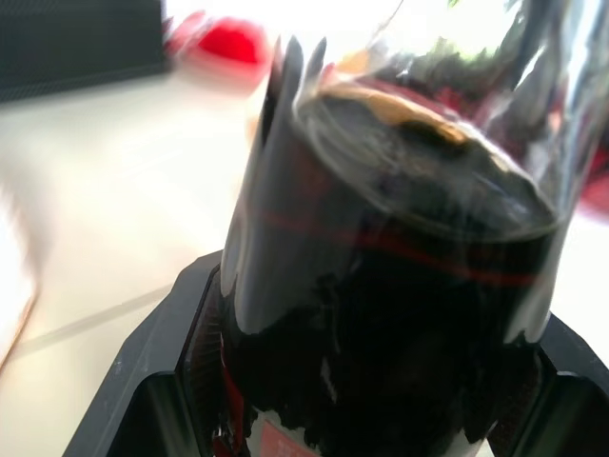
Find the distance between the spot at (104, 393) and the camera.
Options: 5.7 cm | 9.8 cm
5.7 cm
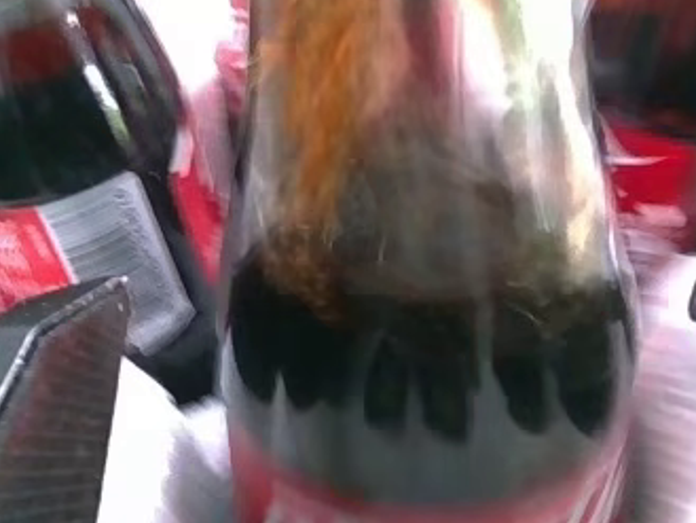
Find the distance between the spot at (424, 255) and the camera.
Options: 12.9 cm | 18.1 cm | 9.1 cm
9.1 cm
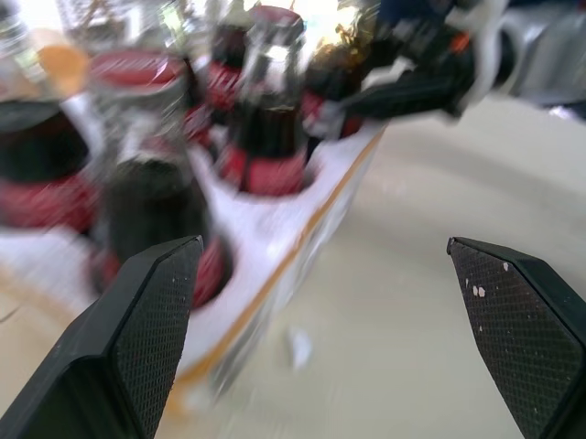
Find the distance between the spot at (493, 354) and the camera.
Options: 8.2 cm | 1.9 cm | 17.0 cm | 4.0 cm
8.2 cm
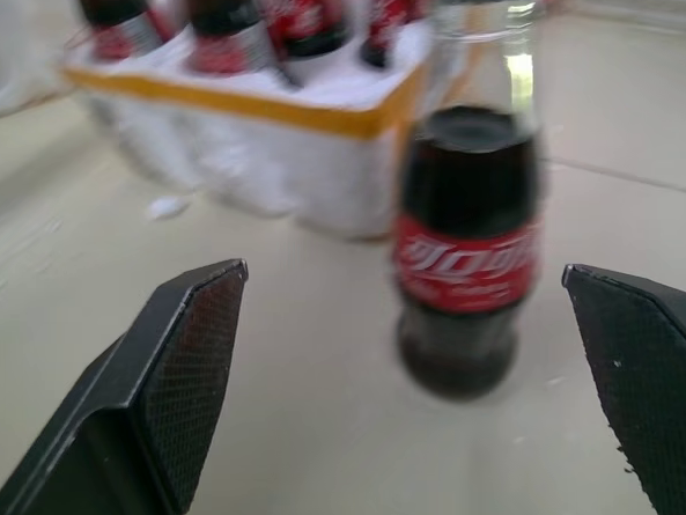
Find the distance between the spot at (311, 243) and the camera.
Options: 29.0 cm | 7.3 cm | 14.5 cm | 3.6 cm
29.0 cm
